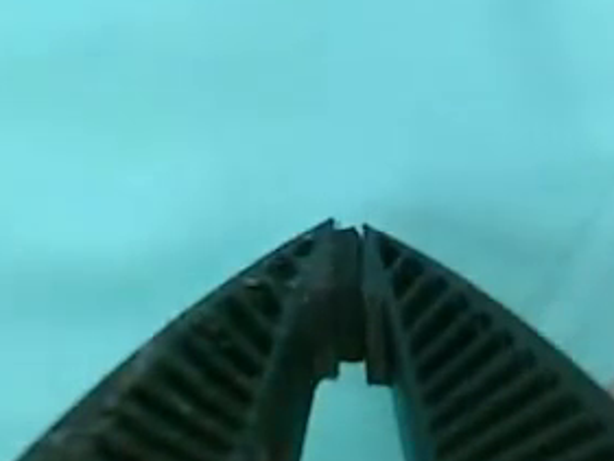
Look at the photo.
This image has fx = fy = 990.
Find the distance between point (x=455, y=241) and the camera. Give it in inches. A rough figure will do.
6 in.
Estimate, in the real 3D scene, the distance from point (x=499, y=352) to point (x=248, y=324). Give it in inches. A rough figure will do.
1 in.
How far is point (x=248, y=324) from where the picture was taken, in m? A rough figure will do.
0.11 m.
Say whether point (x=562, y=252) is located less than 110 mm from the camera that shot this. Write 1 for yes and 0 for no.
0
